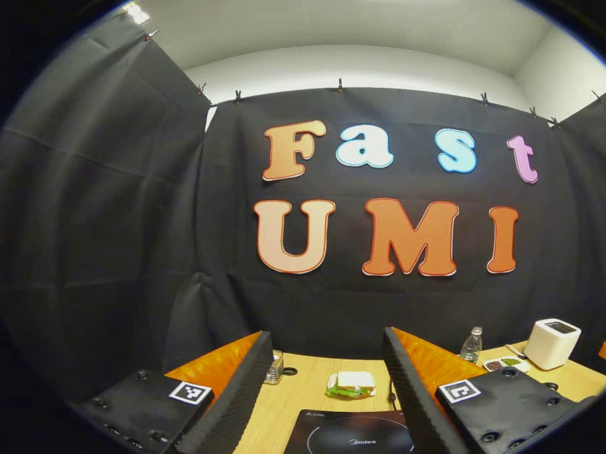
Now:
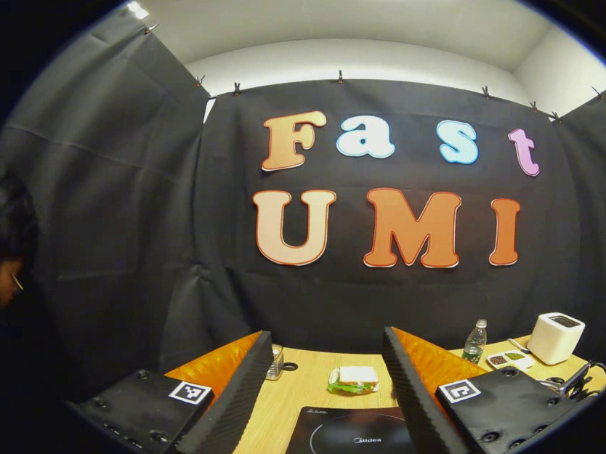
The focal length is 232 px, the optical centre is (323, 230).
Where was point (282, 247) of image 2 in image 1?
[282, 256]
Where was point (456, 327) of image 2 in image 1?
[451, 336]
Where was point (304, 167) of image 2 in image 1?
[304, 177]
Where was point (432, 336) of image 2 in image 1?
[431, 340]
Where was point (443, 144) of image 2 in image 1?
[441, 153]
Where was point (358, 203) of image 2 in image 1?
[357, 213]
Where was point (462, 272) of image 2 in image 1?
[459, 280]
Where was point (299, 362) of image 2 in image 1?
[298, 367]
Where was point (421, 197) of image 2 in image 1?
[419, 206]
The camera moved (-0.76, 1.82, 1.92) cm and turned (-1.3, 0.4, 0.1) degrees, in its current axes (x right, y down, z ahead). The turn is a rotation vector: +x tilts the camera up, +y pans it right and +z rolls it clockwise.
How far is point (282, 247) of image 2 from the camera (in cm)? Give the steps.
Same point in image 1: (282, 256)
Lens distortion: small
Corrected for the turn = (282, 256) rotated by (1.3, -0.4, -0.1) degrees = (280, 251)
Shift in y = 251 − 247 = 4 px, too small to triangulate
Depth by eye ≈ 86.2 cm
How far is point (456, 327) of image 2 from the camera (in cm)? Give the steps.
Same point in image 1: (451, 336)
Lens distortion: too large to triangulate
Depth by eye ≈ 73.9 cm
